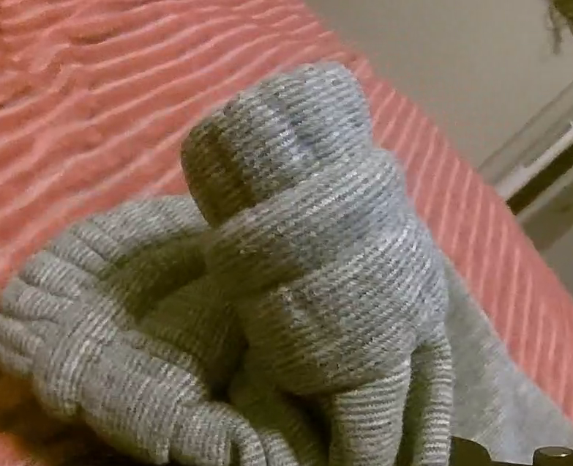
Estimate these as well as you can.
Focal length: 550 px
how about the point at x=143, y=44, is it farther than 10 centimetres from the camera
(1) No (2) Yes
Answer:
(2)
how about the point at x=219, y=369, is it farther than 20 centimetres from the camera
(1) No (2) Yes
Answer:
(1)
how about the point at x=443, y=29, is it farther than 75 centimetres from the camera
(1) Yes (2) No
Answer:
(1)
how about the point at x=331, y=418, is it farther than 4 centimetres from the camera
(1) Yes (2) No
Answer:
(1)
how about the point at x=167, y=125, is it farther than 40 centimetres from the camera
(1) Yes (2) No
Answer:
(2)
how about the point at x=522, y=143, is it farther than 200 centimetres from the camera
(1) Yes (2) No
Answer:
(2)
